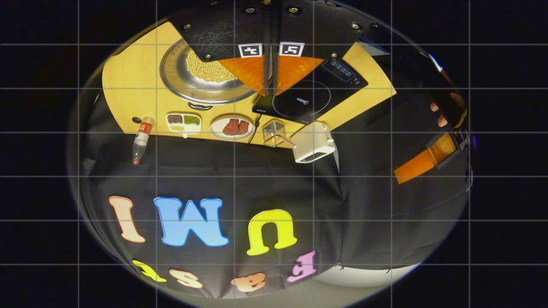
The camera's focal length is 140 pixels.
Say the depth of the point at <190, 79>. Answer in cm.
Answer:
28.8 cm.
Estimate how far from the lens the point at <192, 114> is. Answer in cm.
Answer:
47.7 cm.
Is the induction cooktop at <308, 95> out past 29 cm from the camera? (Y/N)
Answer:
Y.
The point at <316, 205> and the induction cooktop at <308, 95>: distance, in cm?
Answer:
79.1 cm.
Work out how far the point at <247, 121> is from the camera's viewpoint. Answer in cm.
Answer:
55.3 cm.
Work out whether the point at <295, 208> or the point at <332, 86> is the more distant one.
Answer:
The point at <295, 208>.
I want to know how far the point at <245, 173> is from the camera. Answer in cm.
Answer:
75.1 cm.
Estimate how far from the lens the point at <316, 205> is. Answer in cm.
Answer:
83.8 cm.
